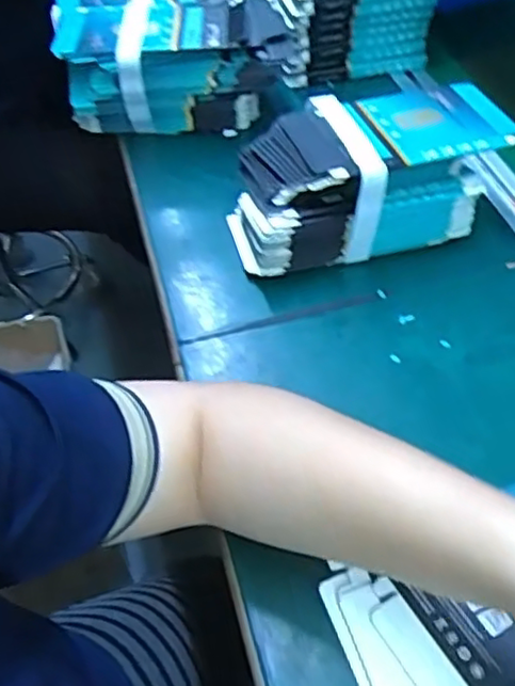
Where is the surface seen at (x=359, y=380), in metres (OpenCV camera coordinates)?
(0.072, 0.026, 0.480)

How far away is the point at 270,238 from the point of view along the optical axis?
504mm

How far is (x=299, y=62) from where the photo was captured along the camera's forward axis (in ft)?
2.307

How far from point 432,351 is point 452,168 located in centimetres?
15.8

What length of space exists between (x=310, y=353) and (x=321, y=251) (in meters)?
0.086

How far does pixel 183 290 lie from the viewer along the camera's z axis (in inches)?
21.18

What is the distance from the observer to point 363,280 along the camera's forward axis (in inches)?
20.98

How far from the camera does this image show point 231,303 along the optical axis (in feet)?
1.724

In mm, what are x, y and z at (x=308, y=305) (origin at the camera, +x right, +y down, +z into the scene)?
(39, -29, 524)

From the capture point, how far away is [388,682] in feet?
1.150

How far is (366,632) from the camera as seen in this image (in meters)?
0.366

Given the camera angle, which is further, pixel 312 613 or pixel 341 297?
pixel 341 297

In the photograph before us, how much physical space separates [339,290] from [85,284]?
1094mm

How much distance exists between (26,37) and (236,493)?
2.400 ft

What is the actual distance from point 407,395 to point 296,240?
0.142 metres

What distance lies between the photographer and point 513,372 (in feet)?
1.559

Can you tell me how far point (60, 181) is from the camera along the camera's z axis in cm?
101.7

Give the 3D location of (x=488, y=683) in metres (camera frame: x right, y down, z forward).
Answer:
(0.116, 0.170, 0.340)

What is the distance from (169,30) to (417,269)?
31.9 centimetres

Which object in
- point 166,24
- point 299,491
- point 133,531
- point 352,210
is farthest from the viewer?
point 166,24

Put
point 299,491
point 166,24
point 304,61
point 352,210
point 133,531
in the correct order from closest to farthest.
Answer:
1. point 299,491
2. point 133,531
3. point 352,210
4. point 166,24
5. point 304,61

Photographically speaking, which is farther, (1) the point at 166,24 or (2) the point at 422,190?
(1) the point at 166,24

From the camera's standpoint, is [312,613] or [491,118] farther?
[491,118]
